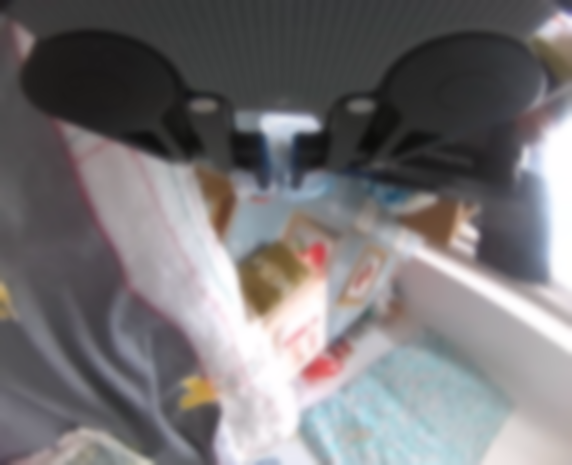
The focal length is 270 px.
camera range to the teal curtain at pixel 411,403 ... 142 centimetres
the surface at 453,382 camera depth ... 146 centimetres
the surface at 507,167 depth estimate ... 10 centimetres
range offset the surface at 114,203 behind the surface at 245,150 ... 3 centimetres
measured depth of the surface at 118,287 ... 14 centimetres
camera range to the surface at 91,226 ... 11 centimetres
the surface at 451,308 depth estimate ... 160 centimetres
